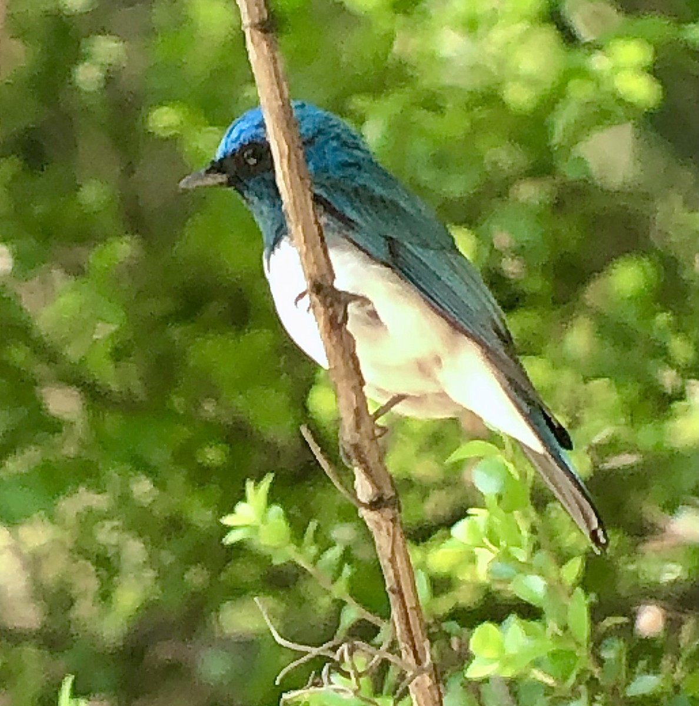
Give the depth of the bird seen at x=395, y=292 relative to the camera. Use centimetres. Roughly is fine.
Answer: Around 44 centimeters.
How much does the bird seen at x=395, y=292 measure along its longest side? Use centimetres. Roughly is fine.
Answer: Around 15 centimeters.
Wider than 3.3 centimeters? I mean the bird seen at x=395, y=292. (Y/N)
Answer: Y.
